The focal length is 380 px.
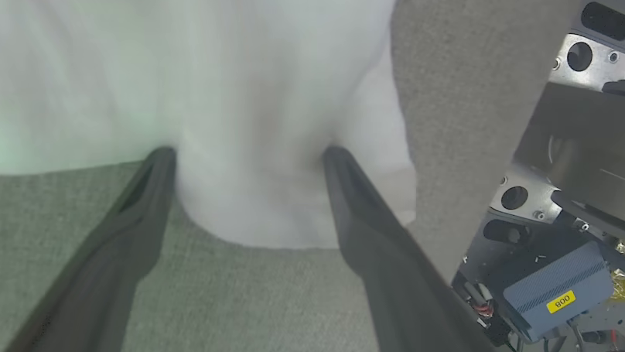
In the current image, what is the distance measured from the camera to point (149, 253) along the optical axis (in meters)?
0.081

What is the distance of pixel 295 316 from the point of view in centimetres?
12.9

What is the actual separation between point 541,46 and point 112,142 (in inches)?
5.06

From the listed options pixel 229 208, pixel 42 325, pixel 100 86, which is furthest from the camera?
pixel 229 208

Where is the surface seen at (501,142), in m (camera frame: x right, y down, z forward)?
(0.062, -0.011, 0.131)

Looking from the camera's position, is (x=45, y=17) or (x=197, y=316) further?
(x=197, y=316)

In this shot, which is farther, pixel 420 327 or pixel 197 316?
pixel 197 316

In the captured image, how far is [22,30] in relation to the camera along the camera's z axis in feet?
0.235

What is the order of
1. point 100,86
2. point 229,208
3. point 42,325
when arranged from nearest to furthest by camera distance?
point 42,325, point 100,86, point 229,208

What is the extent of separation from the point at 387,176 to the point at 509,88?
47 millimetres

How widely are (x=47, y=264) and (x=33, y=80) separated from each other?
48 millimetres

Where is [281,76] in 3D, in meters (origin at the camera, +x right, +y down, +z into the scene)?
(-0.008, -0.026, 0.096)

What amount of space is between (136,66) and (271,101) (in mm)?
35

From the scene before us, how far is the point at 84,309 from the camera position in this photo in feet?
0.197

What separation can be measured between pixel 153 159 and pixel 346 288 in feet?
0.252

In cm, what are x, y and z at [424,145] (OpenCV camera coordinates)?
(3.4, -1.0, 12.0)

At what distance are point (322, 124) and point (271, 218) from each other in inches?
1.21

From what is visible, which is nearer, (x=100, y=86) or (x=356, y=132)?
(x=100, y=86)

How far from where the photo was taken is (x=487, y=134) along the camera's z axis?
12.7cm

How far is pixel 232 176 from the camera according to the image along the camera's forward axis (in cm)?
10.2

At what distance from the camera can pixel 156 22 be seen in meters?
0.083

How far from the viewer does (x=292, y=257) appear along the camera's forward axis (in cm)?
11.9

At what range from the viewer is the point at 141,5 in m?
0.080
